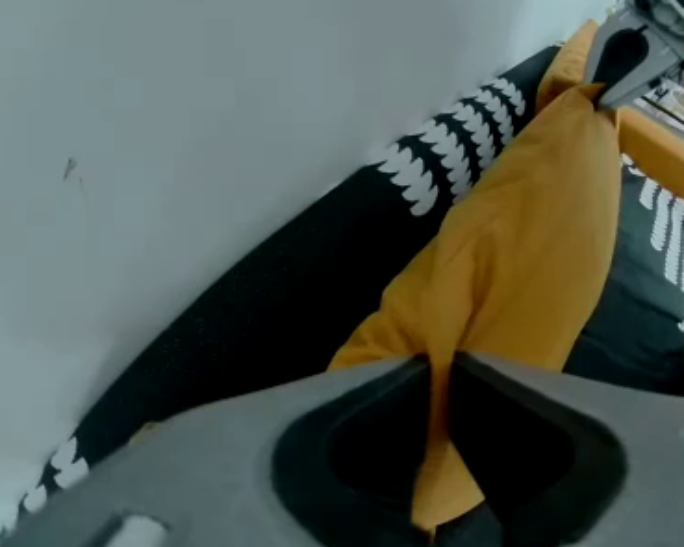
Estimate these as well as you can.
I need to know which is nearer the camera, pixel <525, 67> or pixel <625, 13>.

I'd say pixel <625, 13>.

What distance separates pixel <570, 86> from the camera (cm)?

Pixel <570, 86> sits about 24.4 cm away.

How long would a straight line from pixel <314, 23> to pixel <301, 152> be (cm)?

It comes to 10.1 cm.

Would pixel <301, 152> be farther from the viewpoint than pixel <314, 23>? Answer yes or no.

Yes.

